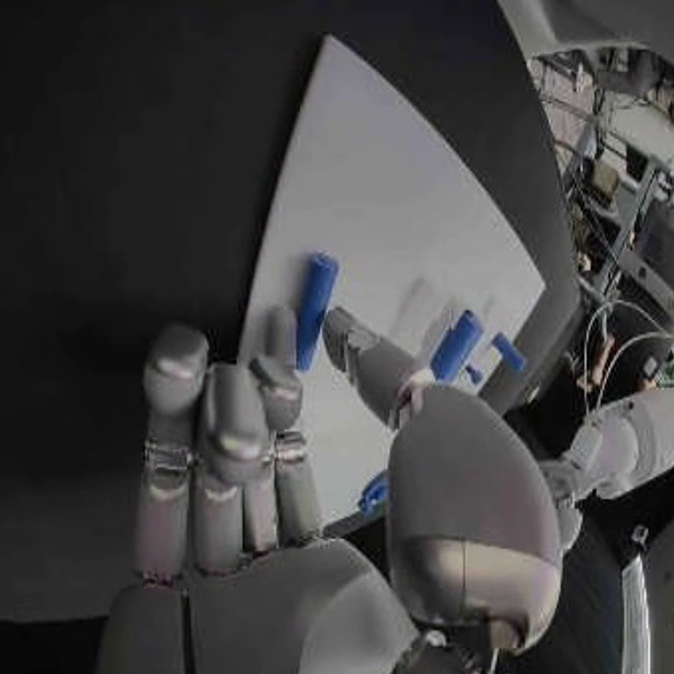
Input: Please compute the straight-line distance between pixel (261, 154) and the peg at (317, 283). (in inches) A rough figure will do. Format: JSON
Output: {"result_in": 2}
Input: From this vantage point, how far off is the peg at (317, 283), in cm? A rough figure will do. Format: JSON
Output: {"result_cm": 13}
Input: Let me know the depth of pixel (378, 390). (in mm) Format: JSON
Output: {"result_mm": 100}
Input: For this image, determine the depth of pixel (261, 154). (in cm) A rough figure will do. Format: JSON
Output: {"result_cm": 10}
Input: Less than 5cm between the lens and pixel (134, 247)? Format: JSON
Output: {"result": false}
